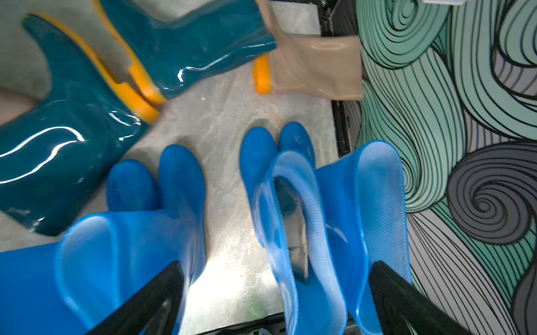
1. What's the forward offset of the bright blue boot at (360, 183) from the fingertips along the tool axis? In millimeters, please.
90
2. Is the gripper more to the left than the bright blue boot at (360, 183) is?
Yes
